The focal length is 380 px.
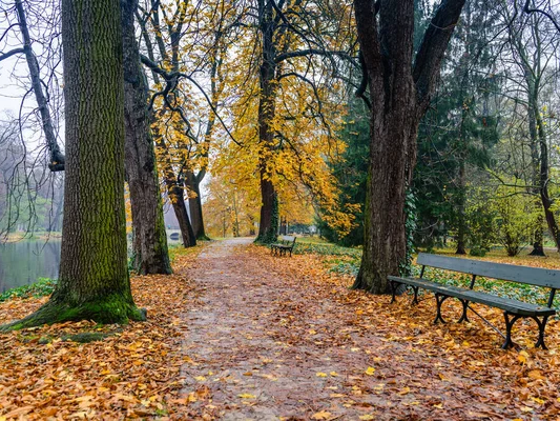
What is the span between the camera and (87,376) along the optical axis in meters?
3.30

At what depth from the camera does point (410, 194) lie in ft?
22.8

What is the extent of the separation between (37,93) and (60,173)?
5.84 ft

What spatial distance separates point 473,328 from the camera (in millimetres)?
4815

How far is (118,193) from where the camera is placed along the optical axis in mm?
4932

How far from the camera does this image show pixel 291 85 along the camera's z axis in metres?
14.1

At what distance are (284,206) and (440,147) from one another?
10.8m

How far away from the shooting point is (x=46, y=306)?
4662mm

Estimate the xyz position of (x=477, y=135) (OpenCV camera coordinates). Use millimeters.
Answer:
(9586, -3642, 18155)

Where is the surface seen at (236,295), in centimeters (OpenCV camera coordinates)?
(-83, 163, 727)

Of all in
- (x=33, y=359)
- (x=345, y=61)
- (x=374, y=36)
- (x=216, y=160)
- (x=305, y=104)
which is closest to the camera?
(x=33, y=359)

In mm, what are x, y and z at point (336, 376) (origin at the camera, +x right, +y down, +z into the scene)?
(527, 1536, 3485)

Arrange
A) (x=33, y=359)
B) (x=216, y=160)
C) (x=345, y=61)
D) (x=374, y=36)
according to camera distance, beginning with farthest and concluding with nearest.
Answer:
(x=216, y=160) > (x=345, y=61) > (x=374, y=36) > (x=33, y=359)

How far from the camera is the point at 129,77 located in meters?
8.23

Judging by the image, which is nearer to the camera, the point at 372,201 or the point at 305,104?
the point at 372,201

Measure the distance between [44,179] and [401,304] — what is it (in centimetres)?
672

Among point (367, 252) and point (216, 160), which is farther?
point (216, 160)

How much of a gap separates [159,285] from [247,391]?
524 cm

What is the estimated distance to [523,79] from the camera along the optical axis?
1443 centimetres

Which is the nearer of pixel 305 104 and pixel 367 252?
pixel 367 252

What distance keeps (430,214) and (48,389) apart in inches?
740

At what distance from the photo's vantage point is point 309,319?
18.1 ft

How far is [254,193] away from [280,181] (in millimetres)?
3435
